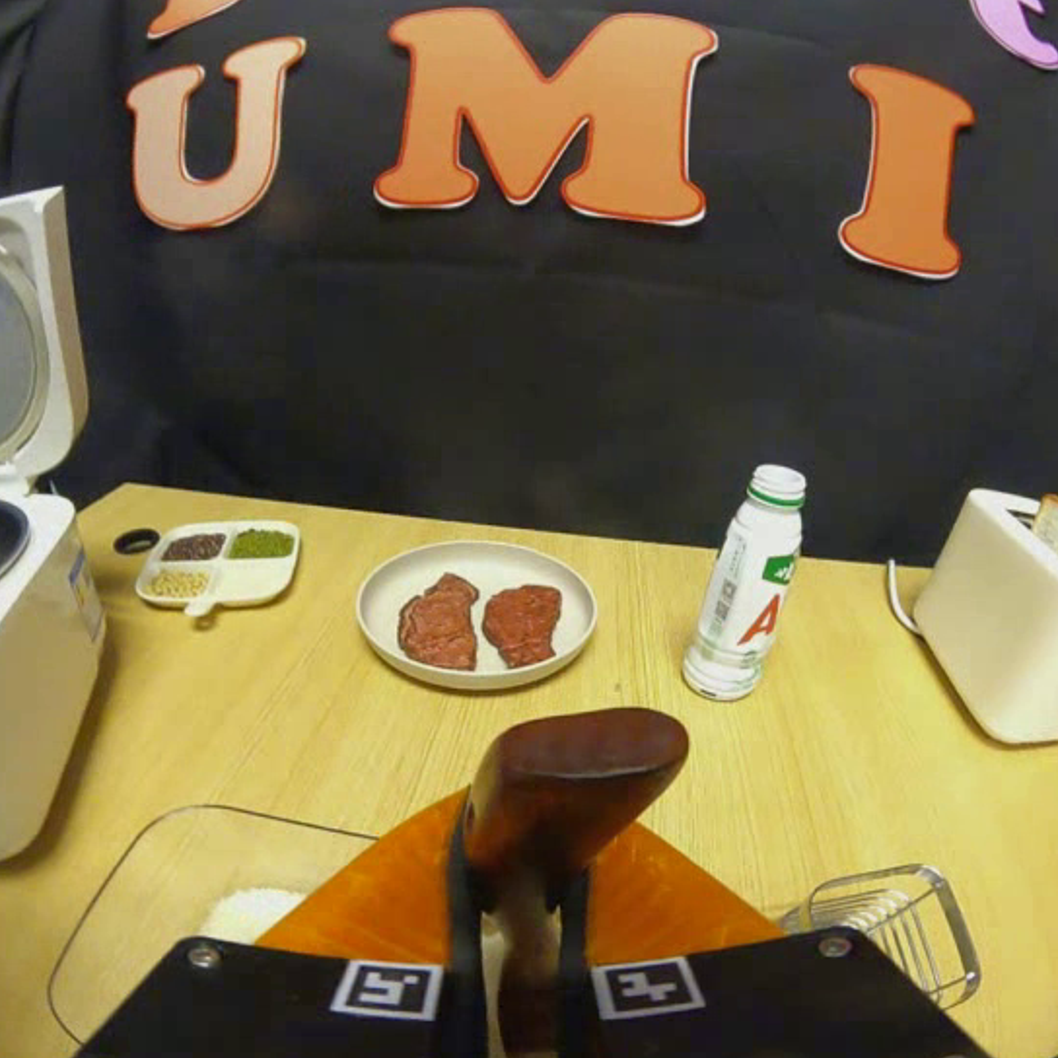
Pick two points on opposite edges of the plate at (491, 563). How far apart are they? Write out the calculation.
True size ≈ 19.9 cm
Edge pixels: (358, 615), (596, 615)
Size in pixels = 596 - 358 = 238 px
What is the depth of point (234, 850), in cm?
27.8
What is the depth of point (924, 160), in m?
0.458
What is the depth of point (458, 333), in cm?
66.2
